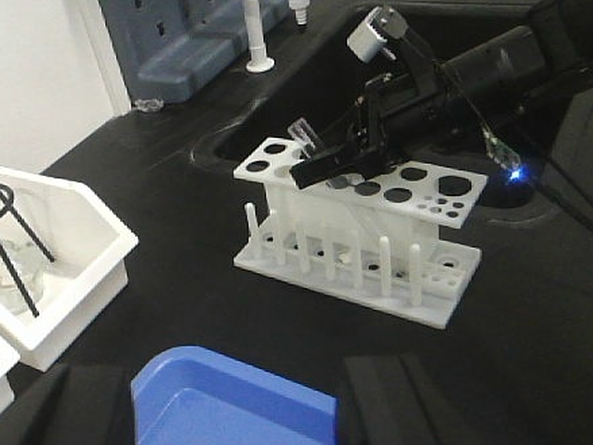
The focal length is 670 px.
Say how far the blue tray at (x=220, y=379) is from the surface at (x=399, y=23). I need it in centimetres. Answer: Close to 30.6 centimetres.
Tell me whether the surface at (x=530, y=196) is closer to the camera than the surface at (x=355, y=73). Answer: Yes.
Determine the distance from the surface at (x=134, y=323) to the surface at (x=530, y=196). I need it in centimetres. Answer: Somewhere around 42.2 centimetres.
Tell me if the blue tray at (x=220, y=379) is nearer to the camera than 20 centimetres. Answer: No.
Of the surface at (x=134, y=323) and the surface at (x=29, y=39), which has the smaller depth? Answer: Should be the surface at (x=134, y=323).
